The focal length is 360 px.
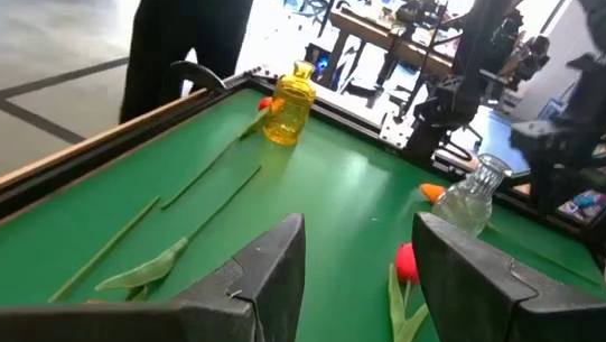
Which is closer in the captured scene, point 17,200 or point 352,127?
point 17,200

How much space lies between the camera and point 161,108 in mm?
545

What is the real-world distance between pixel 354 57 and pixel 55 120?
2.122 metres

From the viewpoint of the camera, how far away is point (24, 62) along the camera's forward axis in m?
2.103

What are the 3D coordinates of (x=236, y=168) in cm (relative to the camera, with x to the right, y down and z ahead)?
(-8.8, -0.3, 49.5)

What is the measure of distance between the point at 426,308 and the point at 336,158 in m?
0.295

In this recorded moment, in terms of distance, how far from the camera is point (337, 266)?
0.409m

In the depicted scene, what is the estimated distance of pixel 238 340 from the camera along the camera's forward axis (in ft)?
0.164

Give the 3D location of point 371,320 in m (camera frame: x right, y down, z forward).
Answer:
(0.069, 0.150, 0.362)

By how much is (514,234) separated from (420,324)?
1.086 ft

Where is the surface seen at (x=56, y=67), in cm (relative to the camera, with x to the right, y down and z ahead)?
(-141.9, -59.5, 216.4)

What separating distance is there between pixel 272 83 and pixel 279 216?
1.261 ft

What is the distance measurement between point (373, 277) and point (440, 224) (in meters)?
0.342

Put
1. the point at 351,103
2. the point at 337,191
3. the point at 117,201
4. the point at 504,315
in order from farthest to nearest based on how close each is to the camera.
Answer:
the point at 351,103
the point at 337,191
the point at 117,201
the point at 504,315

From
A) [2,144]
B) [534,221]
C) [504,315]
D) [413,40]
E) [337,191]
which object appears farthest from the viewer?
[413,40]

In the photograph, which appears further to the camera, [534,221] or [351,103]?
[351,103]

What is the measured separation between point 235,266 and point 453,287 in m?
0.046

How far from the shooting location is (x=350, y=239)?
1.484 ft

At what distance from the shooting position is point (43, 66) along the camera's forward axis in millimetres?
2133

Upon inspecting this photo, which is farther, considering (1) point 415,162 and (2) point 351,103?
(2) point 351,103

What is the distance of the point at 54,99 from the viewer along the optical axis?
75.16 inches

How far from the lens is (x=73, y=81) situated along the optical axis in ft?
6.889

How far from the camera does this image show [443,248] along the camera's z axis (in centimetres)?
8.1
